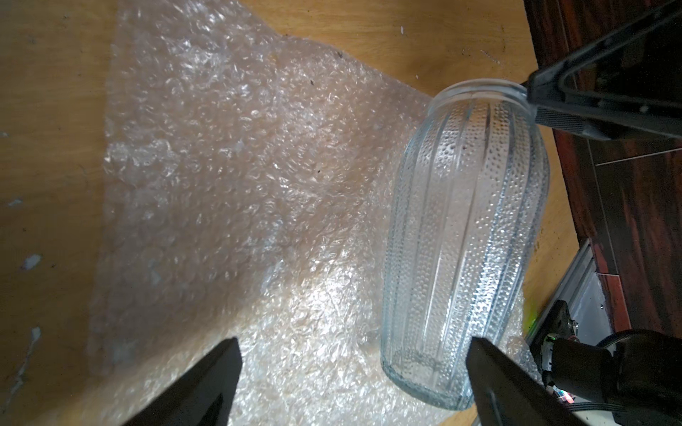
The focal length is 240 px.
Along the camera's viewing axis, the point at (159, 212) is 126 millimetres out.
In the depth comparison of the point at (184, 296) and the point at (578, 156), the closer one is the point at (184, 296).
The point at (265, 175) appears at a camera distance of 157 millimetres.
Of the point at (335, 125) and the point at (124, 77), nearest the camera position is the point at (124, 77).
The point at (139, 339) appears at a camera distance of 119 millimetres.
